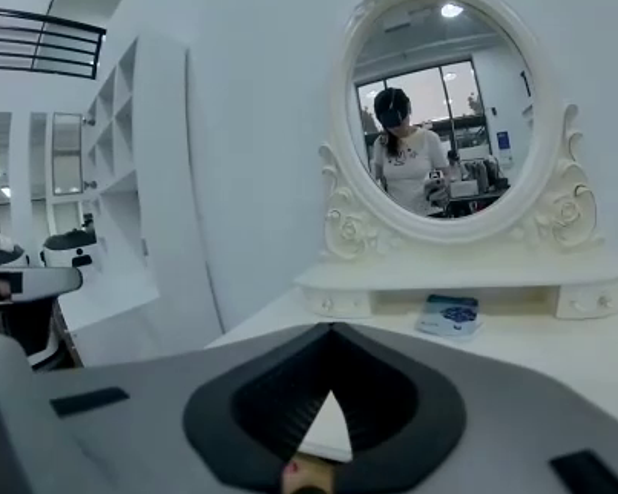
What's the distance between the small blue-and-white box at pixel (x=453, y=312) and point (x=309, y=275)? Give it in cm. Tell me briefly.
34.4 centimetres
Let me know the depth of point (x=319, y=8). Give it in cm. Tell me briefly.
The depth is 47.1 centimetres.
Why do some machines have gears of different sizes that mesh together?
Meshing gears of different sizes lets a machine trade turning speed for turning force, or the other way round.
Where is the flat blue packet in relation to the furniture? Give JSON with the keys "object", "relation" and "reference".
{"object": "blue packet", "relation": "on", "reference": "white vanity table"}
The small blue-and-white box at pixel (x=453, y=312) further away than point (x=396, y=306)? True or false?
False.
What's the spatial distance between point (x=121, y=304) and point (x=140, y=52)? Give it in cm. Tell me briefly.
It comes to 101.8 centimetres.
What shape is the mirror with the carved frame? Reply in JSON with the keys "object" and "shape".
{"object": "mirror", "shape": "oval"}
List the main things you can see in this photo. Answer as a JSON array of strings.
["mirror", "white vanity table", "white shelves", "blue-and-white packet", "gray and black gripper", "black railing", "person in the mirror"]
